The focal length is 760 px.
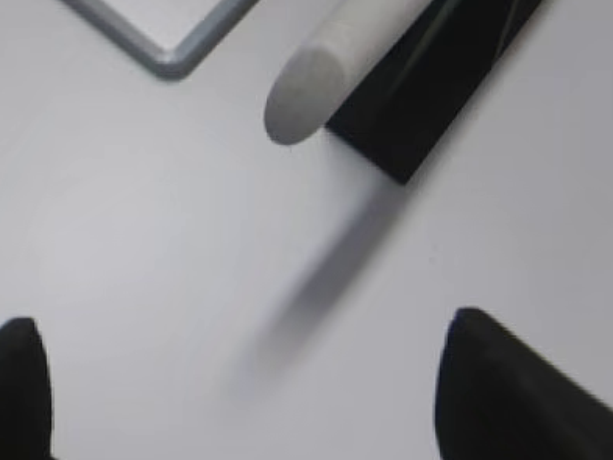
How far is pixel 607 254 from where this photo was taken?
366 mm

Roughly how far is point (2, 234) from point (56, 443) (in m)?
0.089

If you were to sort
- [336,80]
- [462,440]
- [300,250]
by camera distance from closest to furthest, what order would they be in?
[462,440]
[336,80]
[300,250]

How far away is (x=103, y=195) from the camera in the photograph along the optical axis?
1.079ft

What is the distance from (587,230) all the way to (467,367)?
0.279m

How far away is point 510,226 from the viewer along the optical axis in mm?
361

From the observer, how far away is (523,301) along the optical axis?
352 millimetres

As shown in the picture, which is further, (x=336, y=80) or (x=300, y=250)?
(x=300, y=250)

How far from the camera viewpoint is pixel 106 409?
11.97 inches

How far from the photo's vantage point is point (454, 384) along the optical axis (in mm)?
117

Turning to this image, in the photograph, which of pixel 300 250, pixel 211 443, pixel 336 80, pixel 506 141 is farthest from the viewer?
pixel 506 141

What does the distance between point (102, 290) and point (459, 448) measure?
0.753ft

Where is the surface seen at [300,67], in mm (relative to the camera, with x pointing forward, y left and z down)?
(209, 2, -45)

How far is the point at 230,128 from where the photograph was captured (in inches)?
13.75

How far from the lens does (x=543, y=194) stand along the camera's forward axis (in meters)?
0.369

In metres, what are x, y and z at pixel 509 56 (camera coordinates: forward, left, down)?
(0.388, -0.100, -0.086)

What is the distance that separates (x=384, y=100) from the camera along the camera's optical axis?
1.056 feet

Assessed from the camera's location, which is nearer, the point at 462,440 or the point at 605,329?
the point at 462,440

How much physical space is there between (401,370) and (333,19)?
17.3 centimetres

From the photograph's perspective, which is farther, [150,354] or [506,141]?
[506,141]

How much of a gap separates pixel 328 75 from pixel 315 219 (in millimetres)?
142

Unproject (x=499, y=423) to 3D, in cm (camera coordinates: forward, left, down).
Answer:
(10.1, -2.5, 2.5)

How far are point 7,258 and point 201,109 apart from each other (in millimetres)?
108
